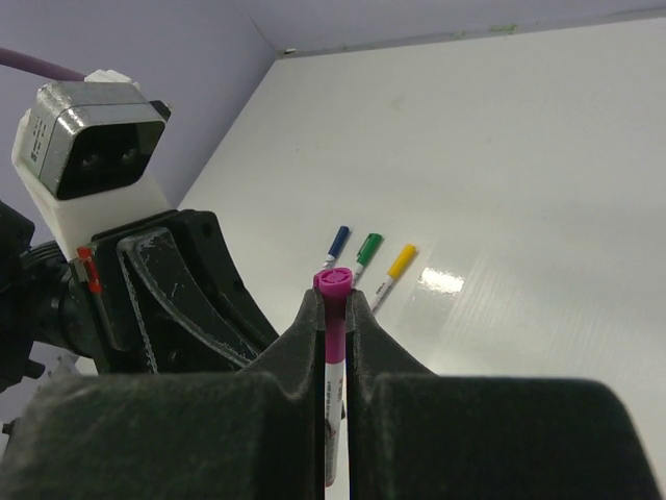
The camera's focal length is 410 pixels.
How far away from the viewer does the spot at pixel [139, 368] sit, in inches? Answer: 7.3 in
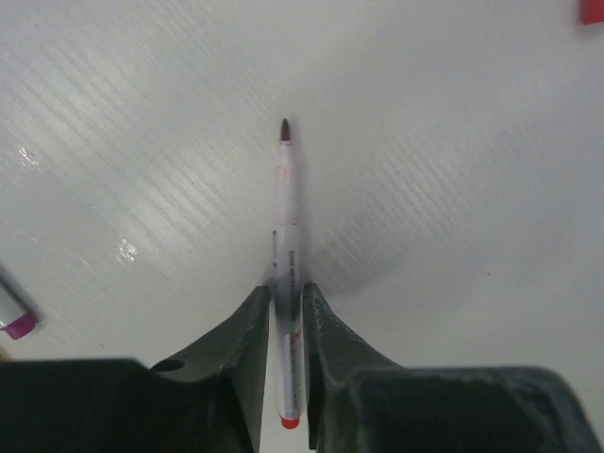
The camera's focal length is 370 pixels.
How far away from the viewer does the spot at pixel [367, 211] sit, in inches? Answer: 5.3 in
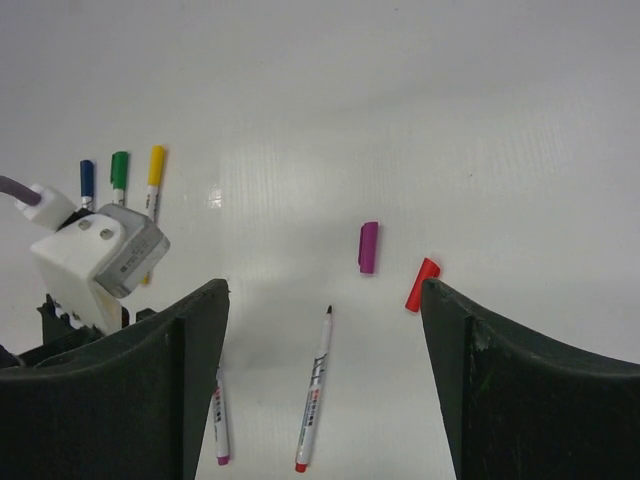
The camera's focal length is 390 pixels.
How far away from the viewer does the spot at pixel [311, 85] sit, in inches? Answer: 14.1 in
